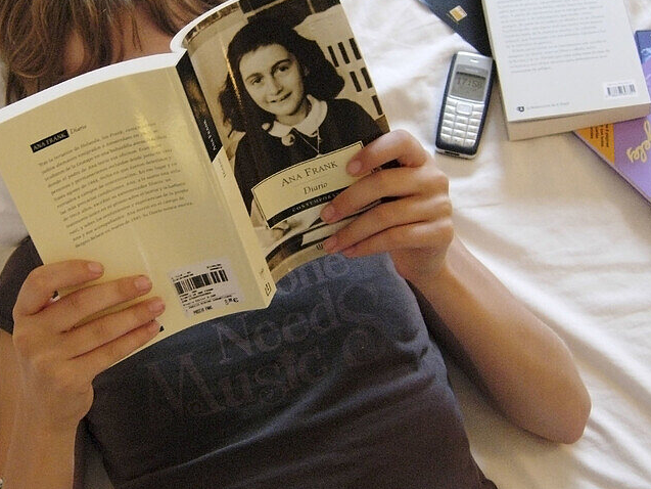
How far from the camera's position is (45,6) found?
0.77 metres

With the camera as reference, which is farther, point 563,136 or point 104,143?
point 563,136

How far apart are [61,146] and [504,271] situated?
24.9 inches

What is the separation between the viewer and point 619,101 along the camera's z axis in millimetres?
1098

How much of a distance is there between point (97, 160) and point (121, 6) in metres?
0.23

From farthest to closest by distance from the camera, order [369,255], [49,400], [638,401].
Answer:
[638,401], [369,255], [49,400]

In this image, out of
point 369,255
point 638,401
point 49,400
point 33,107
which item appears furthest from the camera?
point 638,401

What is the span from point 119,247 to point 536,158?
659 mm

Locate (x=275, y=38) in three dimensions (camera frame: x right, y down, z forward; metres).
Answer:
(-0.04, -0.16, 0.64)

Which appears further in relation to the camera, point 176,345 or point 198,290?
point 176,345

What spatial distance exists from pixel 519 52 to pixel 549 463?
1.68 ft

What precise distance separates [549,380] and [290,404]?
26 cm

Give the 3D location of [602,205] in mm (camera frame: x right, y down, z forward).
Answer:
(342, -51, 1088)

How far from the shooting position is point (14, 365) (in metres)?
0.81

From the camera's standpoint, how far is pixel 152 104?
580 mm

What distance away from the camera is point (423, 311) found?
926 millimetres

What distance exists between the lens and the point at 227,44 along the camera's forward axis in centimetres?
63

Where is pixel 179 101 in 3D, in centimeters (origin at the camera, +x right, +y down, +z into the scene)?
(-10, -10, 59)

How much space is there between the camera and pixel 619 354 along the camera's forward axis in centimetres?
101

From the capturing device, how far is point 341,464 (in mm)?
815

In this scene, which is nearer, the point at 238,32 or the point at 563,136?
the point at 238,32

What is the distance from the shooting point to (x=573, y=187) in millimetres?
1095

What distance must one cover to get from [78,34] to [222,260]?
0.28m
